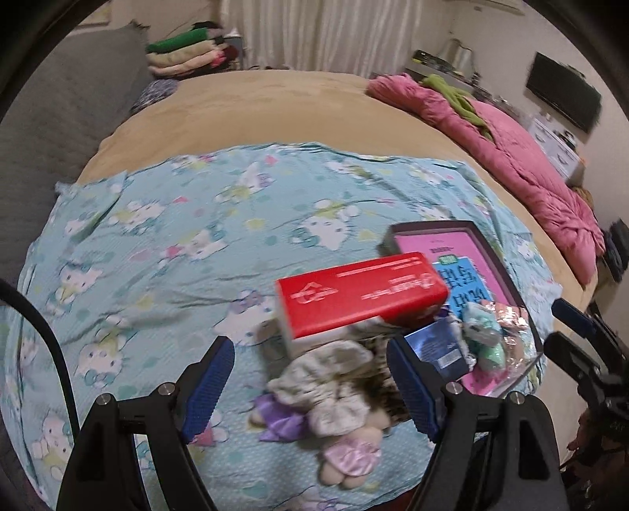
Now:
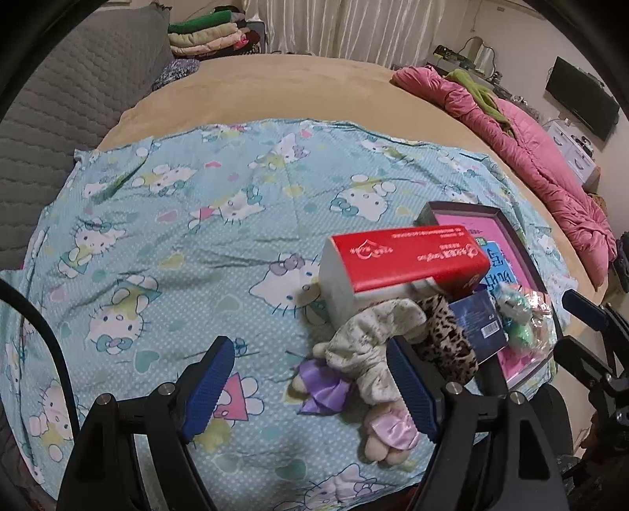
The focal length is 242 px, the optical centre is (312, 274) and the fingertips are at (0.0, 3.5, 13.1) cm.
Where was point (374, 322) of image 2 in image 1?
[316, 364]
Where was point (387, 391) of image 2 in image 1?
[333, 426]
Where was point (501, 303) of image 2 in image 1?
[467, 327]
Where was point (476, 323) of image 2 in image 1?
[433, 354]
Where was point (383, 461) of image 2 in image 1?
[341, 485]
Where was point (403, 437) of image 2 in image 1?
[356, 465]
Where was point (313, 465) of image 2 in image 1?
[275, 487]
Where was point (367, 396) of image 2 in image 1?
[315, 430]
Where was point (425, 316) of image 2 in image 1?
[371, 354]
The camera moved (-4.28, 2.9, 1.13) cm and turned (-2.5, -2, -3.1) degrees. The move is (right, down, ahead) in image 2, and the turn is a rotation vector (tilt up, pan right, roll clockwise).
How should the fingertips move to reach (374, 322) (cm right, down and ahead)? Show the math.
Same point in image 1: (316, 364)
Lens distortion: small
Corrected for the turn = (316, 364) rotated by (2.5, 2, 3.1) degrees = (320, 353)
Disparity in x = 320 - 374 = -54 px
Pixels from centre = 320 - 312 = 8 px
Depth = (focal length * move right - pixels from centre * move ahead) / disparity = (242 * (-4.28) - 8 * 1.13) / (-54) = (-1035.76 - 9.04) / (-54) = -1044.8 / (-54) = 19.3 cm
Right of the camera: about 5.2 cm
Down from the camera: about 4.0 cm
From the fingertips = (right, down, depth) - fingertips = (5.2, 4.0, 19.3) - (0.0, 3.5, 13.1) = (5.2, 0.5, 6.2) cm
Would the fingertips close on that exact spot? no
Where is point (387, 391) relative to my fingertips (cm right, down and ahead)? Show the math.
Same point in image 1: (333, 426)
Lens distortion: too large to triangulate
Estimated depth: about 17.2 cm
Right of the camera: about 6.1 cm
Down from the camera: about 9.4 cm
From the fingertips = (right, down, depth) - fingertips = (6.1, 9.4, 17.2) - (0.0, 3.5, 13.1) = (6.1, 5.9, 4.1) cm
Would the fingertips close on that exact spot? no
